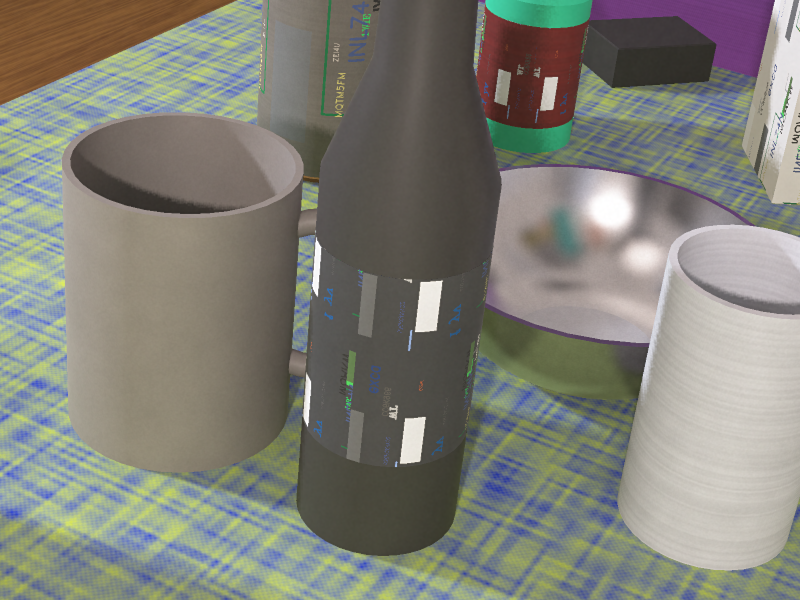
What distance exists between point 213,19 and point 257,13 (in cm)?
3.3

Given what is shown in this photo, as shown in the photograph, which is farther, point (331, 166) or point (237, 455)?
point (237, 455)

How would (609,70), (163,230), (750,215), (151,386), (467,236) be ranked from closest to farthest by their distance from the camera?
(467,236), (163,230), (151,386), (750,215), (609,70)

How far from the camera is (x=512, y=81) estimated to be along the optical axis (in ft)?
2.703

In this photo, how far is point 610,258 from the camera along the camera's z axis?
27.85 inches

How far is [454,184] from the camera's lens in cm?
46.8

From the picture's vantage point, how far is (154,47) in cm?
92.7

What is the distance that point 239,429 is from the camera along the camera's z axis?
0.568 metres

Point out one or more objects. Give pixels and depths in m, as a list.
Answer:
- mug (181, 288): 0.526 m

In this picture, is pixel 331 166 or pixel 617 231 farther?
pixel 617 231

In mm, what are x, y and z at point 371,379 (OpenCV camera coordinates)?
(-9, 26, 499)

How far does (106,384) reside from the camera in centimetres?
55.4

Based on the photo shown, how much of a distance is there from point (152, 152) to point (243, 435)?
11.7 cm

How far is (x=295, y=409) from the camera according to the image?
0.609m

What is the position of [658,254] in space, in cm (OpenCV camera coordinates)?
(12.1, -2.1, 70.1)

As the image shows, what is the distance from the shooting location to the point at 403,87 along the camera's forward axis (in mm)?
459

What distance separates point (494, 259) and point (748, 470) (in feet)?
0.666

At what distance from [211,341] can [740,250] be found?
19.6cm
